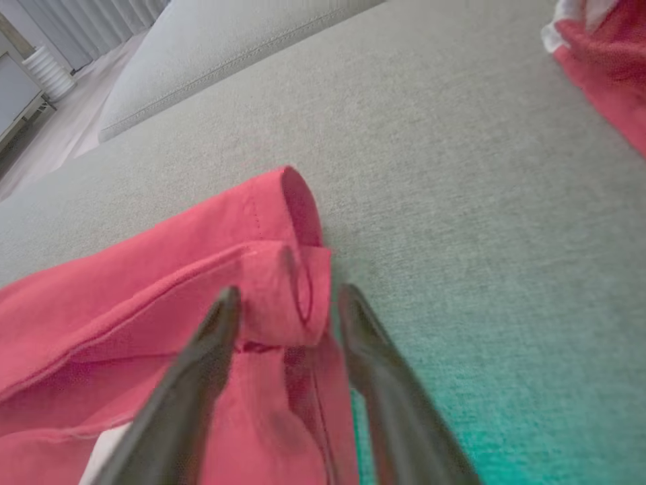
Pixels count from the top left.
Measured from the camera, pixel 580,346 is 10 centimetres away.
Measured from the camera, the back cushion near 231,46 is 50 centimetres away.
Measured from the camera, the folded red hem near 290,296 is 10 centimetres away.
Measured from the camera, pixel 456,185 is 14 centimetres away.
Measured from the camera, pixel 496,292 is 11 centimetres away.
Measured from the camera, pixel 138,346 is 13 centimetres away.
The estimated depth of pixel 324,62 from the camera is 25 centimetres.
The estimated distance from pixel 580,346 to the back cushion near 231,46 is 56 centimetres.
